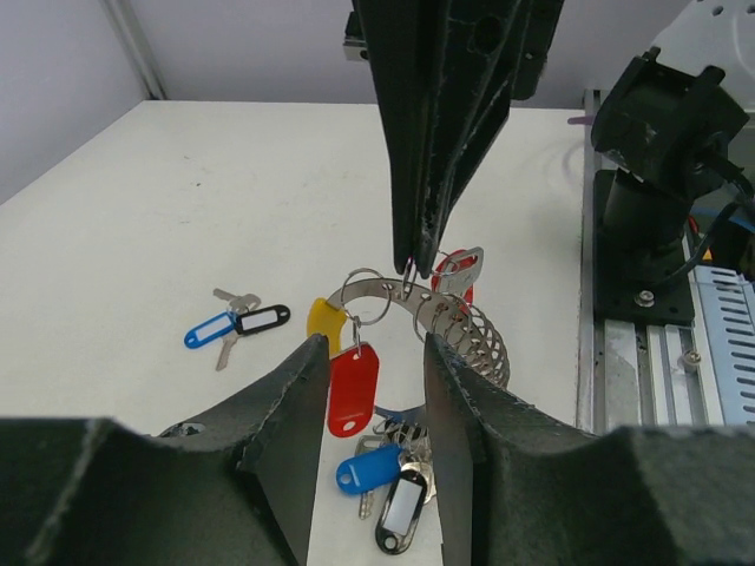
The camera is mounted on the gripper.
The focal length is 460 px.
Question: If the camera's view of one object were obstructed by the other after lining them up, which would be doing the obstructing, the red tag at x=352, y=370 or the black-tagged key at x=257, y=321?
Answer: the red tag

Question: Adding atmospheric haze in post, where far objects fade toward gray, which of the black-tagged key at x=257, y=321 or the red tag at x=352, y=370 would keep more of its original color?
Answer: the red tag

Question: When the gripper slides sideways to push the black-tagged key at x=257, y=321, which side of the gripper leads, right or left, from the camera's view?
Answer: left

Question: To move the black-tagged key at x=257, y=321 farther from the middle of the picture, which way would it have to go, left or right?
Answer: left

